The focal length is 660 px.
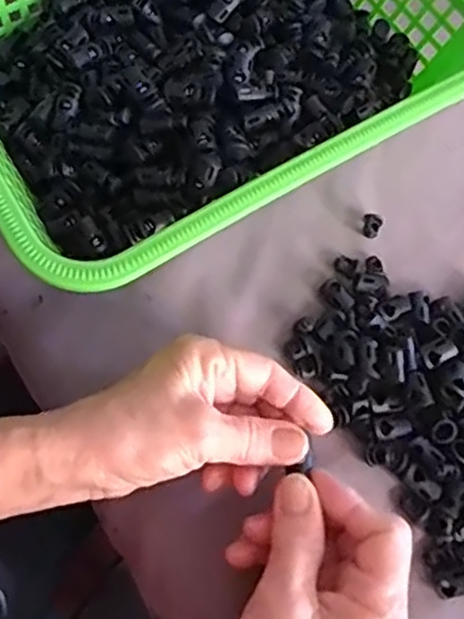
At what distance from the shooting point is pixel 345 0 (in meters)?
0.413

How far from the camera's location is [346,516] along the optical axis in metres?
0.317

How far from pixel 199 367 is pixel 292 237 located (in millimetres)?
123

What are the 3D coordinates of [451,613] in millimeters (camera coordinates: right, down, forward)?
(106, 146, 366)

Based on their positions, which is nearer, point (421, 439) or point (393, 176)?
point (421, 439)

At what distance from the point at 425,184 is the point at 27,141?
0.811 feet

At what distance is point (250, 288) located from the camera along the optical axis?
387 millimetres

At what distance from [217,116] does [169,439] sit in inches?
6.48

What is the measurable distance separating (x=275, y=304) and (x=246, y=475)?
10.3cm

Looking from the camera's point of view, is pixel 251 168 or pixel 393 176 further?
pixel 393 176

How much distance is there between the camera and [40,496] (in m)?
0.299

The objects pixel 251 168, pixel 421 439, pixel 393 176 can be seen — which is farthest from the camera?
pixel 393 176

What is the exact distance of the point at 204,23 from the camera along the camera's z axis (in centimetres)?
36.7

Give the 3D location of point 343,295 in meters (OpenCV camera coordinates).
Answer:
(0.062, -0.011, 0.390)

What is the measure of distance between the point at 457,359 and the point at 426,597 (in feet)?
0.389

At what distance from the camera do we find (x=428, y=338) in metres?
0.381

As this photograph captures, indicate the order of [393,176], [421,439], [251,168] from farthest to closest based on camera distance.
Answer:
[393,176] > [421,439] > [251,168]

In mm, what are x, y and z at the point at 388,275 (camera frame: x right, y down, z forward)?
(90, -23, 401)

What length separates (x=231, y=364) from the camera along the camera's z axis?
0.322 meters

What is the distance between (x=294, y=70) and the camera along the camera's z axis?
37.4cm

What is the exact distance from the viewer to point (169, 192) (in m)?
0.331

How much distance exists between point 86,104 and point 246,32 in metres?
0.103
